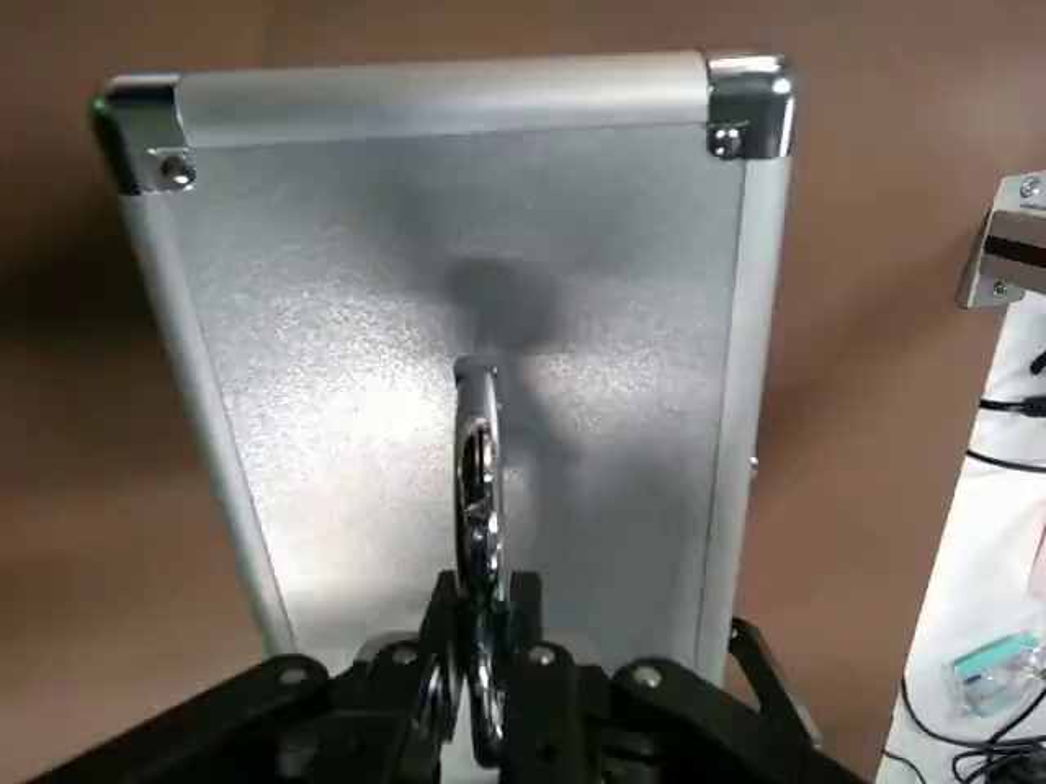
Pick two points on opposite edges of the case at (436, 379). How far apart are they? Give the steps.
Physical size ≈ 14.4 cm
Endpoints: (430, 588), (446, 64)
Apparent size = √((446 − 430)² + (588 − 64)²) = 524 px
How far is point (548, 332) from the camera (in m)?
0.163
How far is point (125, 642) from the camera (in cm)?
37.7
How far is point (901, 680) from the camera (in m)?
0.560
